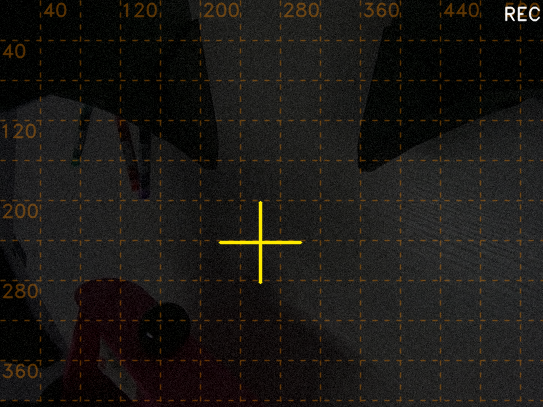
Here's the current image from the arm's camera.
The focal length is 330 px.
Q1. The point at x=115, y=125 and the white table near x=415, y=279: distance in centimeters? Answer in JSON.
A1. {"value_cm": 37.2}

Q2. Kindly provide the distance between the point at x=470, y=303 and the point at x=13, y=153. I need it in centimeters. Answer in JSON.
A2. {"value_cm": 87.7}

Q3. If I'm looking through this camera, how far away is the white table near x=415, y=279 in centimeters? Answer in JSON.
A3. {"value_cm": 18.5}

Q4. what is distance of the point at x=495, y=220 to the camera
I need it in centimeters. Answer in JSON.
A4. {"value_cm": 15.9}

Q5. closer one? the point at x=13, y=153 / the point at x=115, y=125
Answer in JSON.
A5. {"value": "point at x=115, y=125"}

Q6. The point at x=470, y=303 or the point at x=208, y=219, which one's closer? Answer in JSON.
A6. {"value": "point at x=470, y=303"}

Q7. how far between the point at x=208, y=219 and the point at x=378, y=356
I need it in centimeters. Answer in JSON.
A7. {"value_cm": 17.5}

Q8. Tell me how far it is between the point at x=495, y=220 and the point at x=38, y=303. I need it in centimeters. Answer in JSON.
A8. {"value_cm": 80.3}

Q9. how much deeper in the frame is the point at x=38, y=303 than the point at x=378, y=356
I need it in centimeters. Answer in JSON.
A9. {"value_cm": 46.5}

